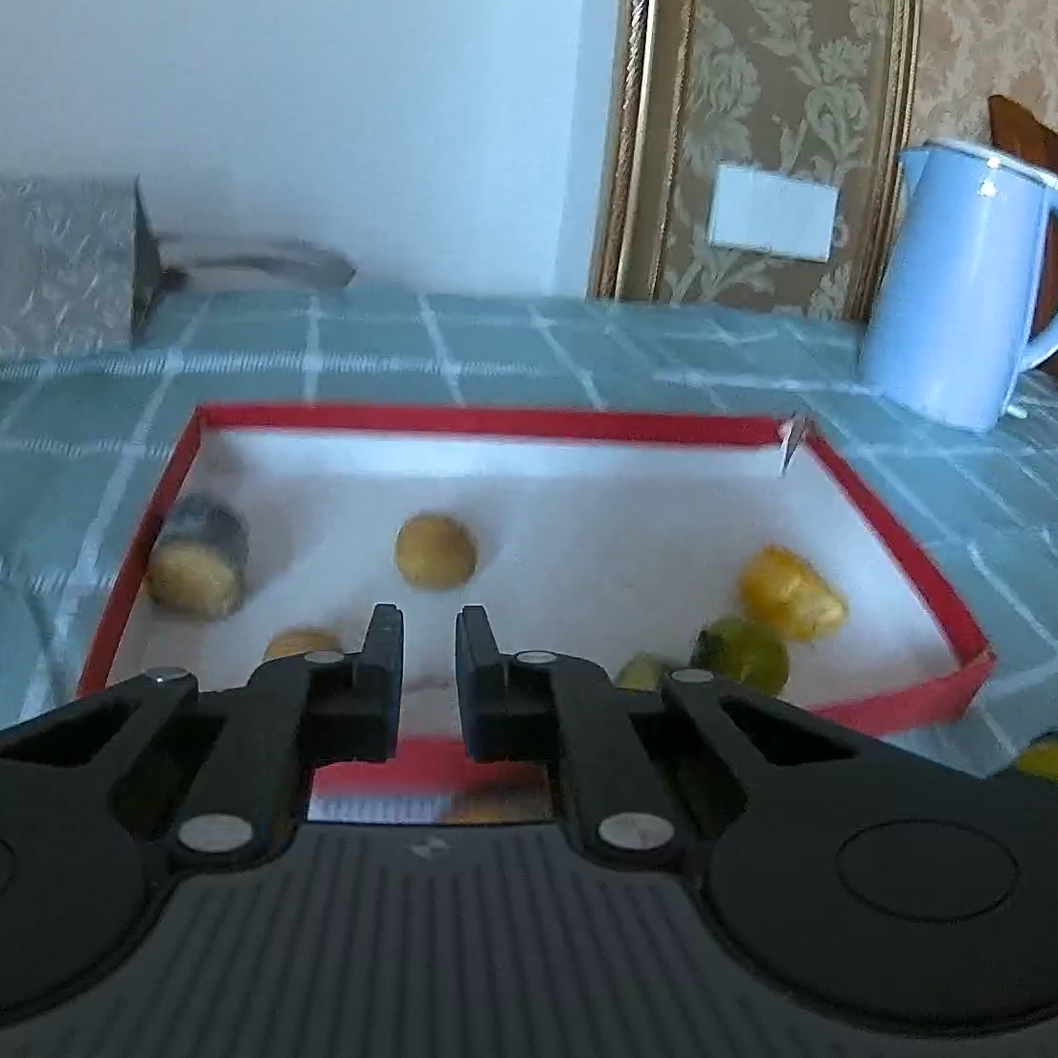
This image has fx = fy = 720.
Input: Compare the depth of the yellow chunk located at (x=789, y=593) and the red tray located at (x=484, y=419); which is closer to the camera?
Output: The yellow chunk
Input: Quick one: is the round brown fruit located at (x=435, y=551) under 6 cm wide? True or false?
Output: True
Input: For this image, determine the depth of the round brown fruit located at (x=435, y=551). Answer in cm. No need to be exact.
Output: 26 cm
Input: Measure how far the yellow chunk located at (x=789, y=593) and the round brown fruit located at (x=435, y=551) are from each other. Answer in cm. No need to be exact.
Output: 14 cm
